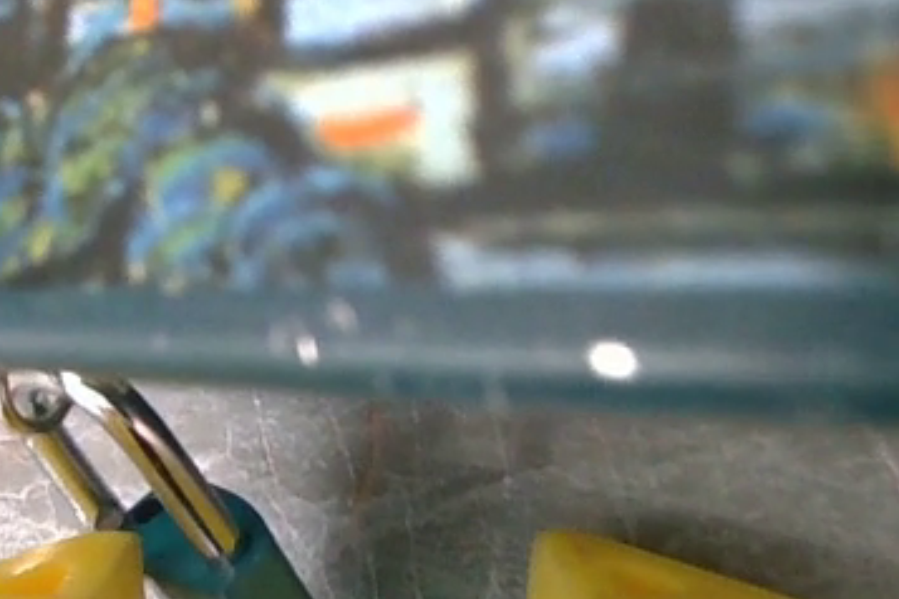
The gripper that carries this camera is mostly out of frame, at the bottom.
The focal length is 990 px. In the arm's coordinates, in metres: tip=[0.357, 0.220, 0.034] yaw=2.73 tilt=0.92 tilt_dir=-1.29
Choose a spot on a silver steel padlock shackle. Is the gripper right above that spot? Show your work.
Silver steel padlock shackle: at (119, 411)
Going straight down, the gripper lands at: (443, 558)
Error right in the image ≈ -0.010 m
Error up in the image ≈ 0.015 m
Image right, in the arm's axes = (cos(yaw), sin(yaw)) = (cos(2.73), sin(2.73)) = (-0.916, 0.400)
Image up, in the arm's axes = (-sin(yaw), cos(yaw)) = (-0.400, -0.916)
Move = error right · image right + error up · image up = -0.010 · (-0.916, 0.400) + 0.015 · (-0.400, -0.916) = (0.003, -0.018) m
Goal = tip + move = (0.357, 0.220) + (0.003, -0.018) = (0.360, 0.202) m
Distance to move = √(0.003² + (-0.018)²) = 0.018 m
Lined up (within 0.02 m)? 0.018 < 0.02, so yes
